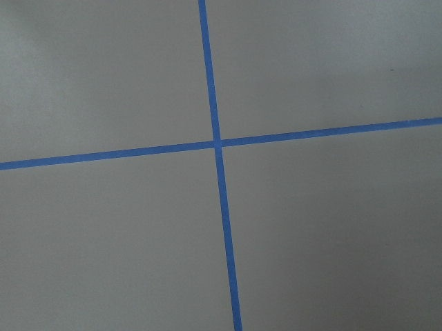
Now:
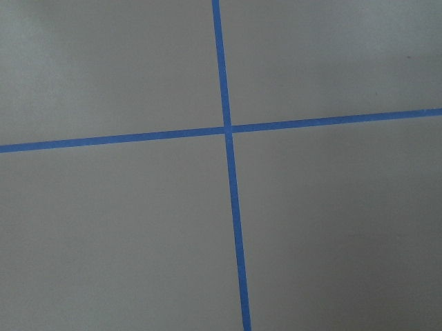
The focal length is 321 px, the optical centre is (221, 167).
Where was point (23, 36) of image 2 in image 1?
[16, 56]
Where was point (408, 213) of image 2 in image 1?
[395, 222]
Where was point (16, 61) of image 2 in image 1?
[10, 80]
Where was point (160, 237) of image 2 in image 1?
[153, 250]
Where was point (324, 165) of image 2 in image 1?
[311, 176]
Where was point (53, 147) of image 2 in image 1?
[47, 163]
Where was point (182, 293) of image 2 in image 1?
[175, 305]
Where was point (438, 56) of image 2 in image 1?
[421, 68]
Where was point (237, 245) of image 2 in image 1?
[228, 257]
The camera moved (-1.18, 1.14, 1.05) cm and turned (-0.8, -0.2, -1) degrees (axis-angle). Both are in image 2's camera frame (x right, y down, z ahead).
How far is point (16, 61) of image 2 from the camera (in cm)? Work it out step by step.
Match in image 1: (10, 80)
Lens distortion: small
Without the rotation = (10, 80) rotated by (0.8, 0.2, 1) degrees = (12, 72)
Disparity in y = 72 - 61 = 11 px
Pixels from centre = 72 - 167 = -95 px
Depth = (focal length × move down - pixels from centre × move ahead) / disparity = (321 × 1.14 - (-95) × 1.05) / 11 = (365.94 - (-99.75)) / 11 = 465.69 / 11 = 42.3 cm
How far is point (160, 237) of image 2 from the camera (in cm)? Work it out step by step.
Match in image 1: (153, 250)
Lens distortion: small
Without the rotation = (153, 250) rotated by (0.8, 0.2, 1) degrees = (153, 244)
Disparity in x = 153 - 160 = -7 px, too small to triangulate
Depth ≈ 40.6 cm
